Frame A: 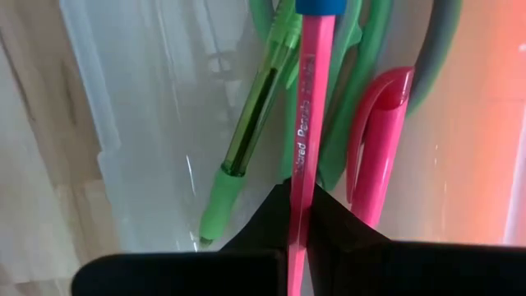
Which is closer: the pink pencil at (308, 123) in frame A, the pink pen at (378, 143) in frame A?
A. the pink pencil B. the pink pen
A
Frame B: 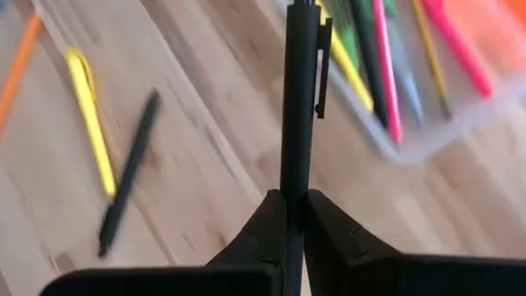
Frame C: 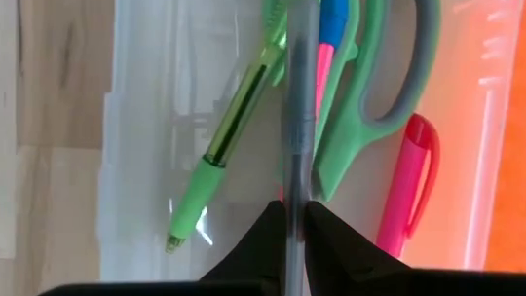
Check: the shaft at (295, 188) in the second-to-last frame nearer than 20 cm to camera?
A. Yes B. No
A
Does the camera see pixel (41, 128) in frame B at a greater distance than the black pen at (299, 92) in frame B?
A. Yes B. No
A
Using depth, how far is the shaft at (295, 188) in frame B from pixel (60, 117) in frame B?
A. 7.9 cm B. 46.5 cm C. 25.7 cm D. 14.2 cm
C
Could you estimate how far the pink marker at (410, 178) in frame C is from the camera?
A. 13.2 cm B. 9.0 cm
A
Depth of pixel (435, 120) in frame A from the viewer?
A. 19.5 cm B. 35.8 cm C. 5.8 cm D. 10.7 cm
D
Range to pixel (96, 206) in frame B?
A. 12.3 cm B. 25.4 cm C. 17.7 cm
B
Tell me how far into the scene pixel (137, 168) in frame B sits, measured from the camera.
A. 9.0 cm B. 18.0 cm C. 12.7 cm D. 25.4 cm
D
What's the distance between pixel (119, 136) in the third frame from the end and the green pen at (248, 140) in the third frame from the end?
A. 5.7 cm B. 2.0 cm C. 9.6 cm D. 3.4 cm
A
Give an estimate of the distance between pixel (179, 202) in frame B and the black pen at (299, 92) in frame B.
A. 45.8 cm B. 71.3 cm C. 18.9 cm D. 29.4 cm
C
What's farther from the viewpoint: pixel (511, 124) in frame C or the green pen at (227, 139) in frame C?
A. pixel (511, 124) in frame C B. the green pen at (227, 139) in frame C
A
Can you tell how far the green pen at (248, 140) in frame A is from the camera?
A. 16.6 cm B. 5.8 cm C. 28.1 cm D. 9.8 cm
D
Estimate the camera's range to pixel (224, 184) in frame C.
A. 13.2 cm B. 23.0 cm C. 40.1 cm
A
